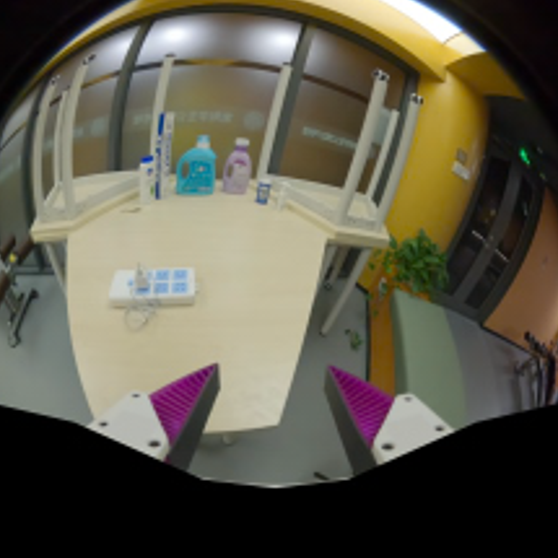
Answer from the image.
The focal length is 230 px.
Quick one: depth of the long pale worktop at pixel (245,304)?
50.2 cm

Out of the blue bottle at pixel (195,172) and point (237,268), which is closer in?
Point (237,268)

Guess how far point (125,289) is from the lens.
40.7 cm

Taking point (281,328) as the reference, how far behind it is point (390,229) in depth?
114.0 cm

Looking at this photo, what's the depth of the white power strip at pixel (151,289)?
42.7 cm

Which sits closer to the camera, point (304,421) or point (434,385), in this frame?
Point (434,385)

